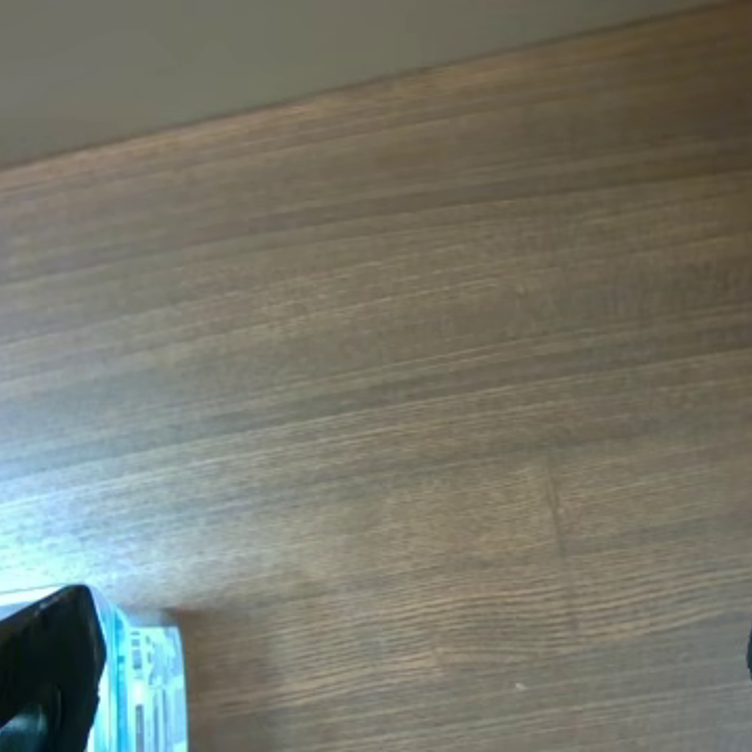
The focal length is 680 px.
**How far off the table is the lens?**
37.8 cm

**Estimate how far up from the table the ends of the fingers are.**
27.7 cm

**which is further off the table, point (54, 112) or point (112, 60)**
point (112, 60)

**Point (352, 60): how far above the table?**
2.7 cm

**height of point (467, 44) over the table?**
1.7 cm

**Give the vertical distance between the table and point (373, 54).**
2.9 cm

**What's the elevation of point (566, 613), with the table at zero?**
0.0 cm

